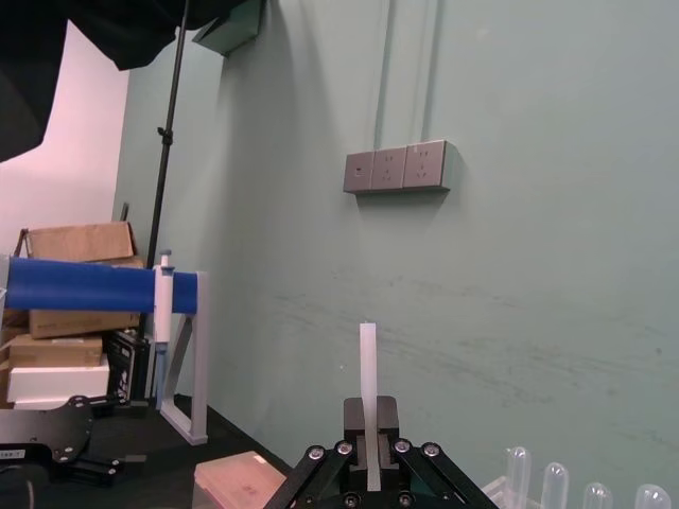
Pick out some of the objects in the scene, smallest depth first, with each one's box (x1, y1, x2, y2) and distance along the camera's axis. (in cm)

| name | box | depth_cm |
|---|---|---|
| clear plastic tube | [504, 446, 532, 509] | 26.3 |
| cardboard box | [192, 452, 285, 509] | 48.6 |
| blue and white stand | [0, 256, 209, 445] | 54.0 |
| gray wall socket | [403, 140, 456, 191] | 77.9 |
| gray wall socket | [370, 147, 406, 191] | 85.5 |
| gray wall socket | [344, 152, 375, 194] | 92.2 |
| black umbrella | [0, 0, 244, 162] | 116.2 |
| white box | [7, 355, 109, 402] | 147.7 |
| white box | [14, 398, 68, 410] | 149.1 |
| cardboard box | [10, 334, 102, 368] | 152.7 |
| cardboard box | [15, 222, 144, 339] | 171.3 |

